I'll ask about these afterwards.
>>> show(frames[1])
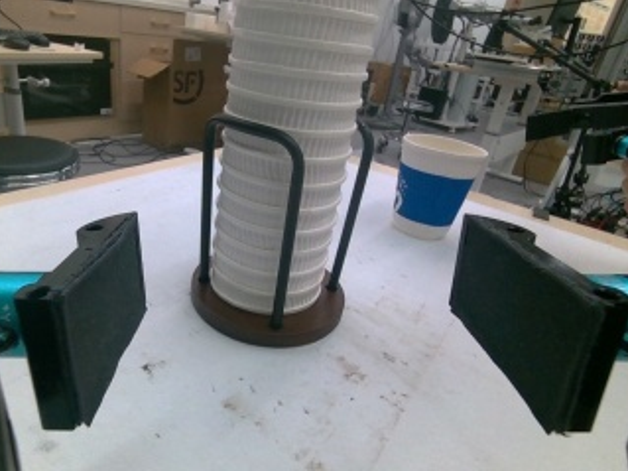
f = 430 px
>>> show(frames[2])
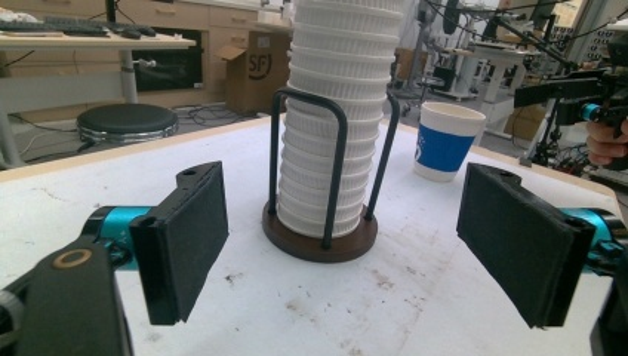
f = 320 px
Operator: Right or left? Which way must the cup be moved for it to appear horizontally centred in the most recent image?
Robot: left
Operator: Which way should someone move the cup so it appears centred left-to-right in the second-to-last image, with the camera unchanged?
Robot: left
